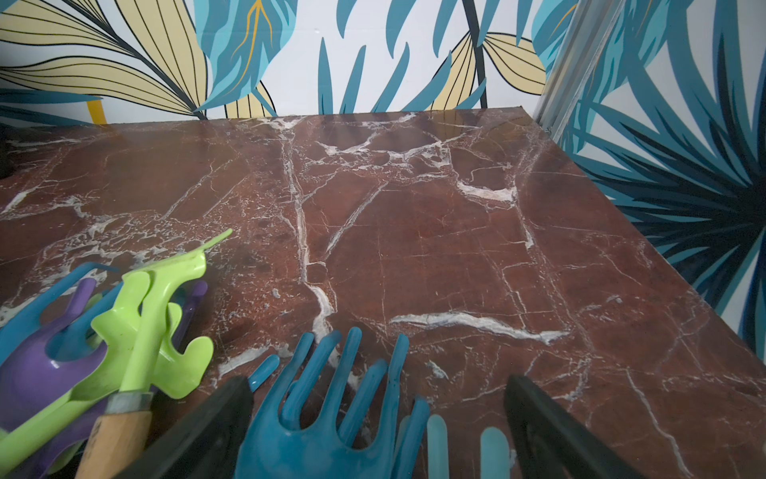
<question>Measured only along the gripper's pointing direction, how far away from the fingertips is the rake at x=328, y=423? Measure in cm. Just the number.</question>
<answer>2.5</answer>
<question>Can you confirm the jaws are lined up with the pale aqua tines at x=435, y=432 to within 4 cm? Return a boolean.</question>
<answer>false</answer>
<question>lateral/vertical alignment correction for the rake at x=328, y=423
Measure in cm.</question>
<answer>left by 2.7, down by 6.2</answer>
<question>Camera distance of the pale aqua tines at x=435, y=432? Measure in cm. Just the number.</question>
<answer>15.8</answer>
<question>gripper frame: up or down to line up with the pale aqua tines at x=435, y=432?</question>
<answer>down</answer>
